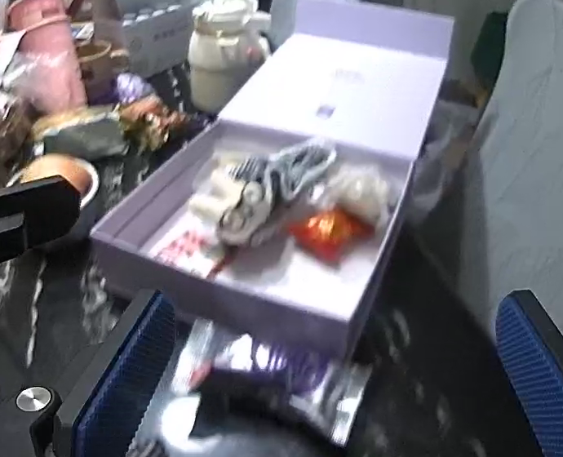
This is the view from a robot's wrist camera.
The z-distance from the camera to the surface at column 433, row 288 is 0.426 m.
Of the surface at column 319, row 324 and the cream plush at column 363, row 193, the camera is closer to the surface at column 319, row 324.
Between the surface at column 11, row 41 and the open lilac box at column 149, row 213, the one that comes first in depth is the open lilac box at column 149, row 213.
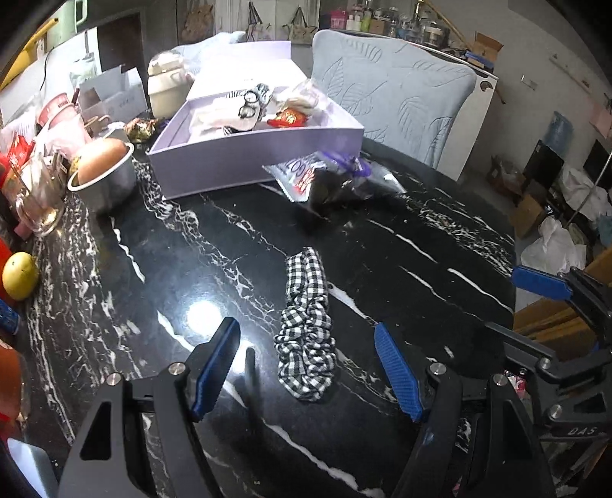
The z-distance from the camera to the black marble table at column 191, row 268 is 0.169 m.
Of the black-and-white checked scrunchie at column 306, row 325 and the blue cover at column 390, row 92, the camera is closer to the black-and-white checked scrunchie.
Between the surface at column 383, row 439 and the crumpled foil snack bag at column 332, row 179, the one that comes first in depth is the surface at column 383, row 439.
